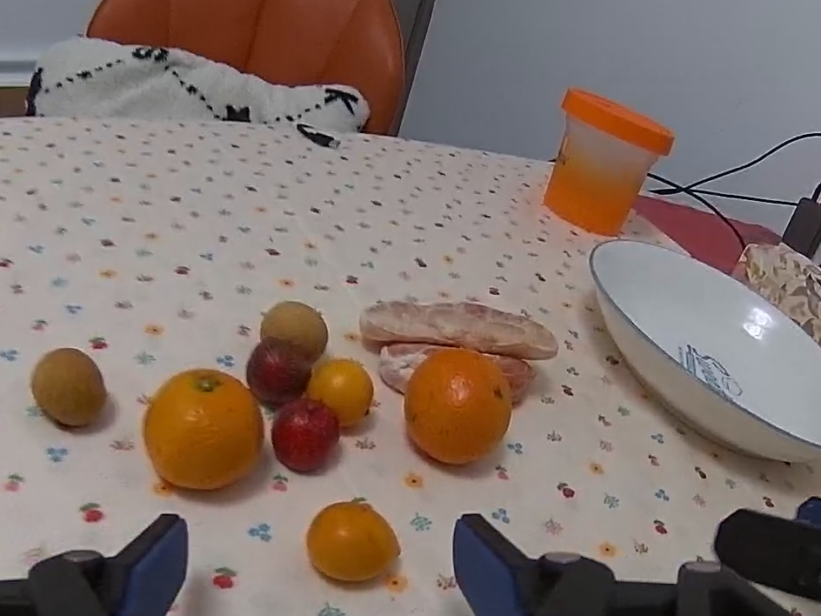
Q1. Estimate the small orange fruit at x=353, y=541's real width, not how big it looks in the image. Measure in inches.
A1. roughly 1.0 inches

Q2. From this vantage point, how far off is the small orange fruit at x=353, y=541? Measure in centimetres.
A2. Around 17.9 centimetres.

